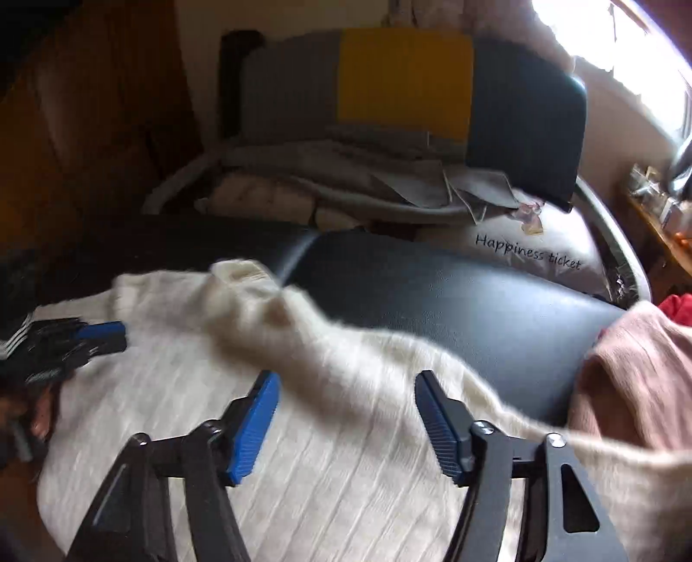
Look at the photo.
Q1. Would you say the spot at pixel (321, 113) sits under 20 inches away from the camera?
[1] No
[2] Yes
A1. 1

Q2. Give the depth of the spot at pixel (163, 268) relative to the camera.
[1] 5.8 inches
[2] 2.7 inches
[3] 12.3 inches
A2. 3

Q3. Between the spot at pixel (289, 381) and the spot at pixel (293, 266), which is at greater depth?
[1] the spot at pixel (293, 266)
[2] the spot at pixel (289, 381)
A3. 1

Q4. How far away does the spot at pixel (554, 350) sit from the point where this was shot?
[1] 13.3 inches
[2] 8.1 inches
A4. 2

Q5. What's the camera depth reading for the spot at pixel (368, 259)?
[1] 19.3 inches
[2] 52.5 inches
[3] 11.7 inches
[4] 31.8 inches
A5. 3

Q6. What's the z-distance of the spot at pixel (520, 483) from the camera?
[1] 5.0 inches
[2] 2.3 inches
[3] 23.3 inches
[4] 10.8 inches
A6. 1

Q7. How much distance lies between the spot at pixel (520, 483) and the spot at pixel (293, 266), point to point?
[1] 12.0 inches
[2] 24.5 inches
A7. 1

